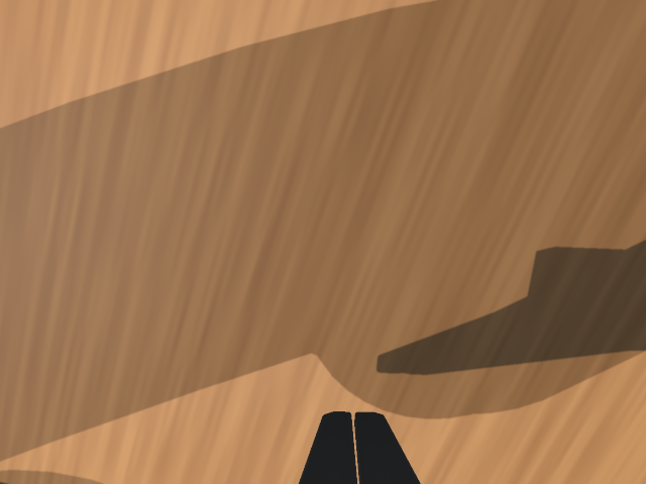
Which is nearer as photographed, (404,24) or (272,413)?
(404,24)

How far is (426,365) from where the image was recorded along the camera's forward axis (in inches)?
6.08

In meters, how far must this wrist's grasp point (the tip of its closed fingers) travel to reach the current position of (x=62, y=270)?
0.087

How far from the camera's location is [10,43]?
0.423ft

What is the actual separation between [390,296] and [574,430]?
69 mm

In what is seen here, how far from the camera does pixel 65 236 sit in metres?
0.145

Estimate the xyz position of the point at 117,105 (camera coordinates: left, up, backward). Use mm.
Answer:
(49, 33, -133)

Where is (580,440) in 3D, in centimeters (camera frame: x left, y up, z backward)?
(-7.5, -5.8, -16.1)

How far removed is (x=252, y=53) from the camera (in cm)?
12.8

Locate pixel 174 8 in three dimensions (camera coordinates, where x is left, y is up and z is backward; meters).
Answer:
(0.034, 0.053, -0.125)

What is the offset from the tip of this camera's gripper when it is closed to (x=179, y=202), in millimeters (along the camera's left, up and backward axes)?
(44, 55, 0)

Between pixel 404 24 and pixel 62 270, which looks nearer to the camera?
pixel 404 24

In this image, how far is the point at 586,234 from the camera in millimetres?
140

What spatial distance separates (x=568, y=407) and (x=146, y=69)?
145 millimetres

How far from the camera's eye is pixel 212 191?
13.9 centimetres

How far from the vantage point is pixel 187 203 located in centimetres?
14.1

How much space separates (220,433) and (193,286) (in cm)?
4.8

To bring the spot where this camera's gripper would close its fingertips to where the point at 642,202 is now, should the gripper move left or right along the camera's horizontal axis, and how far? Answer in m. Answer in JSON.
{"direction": "right", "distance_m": 0.071}

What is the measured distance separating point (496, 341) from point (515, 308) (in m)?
0.011

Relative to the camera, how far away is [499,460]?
165mm

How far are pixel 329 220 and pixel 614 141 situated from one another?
71 mm

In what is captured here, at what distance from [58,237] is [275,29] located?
7.8 cm

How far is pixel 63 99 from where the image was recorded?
133 millimetres
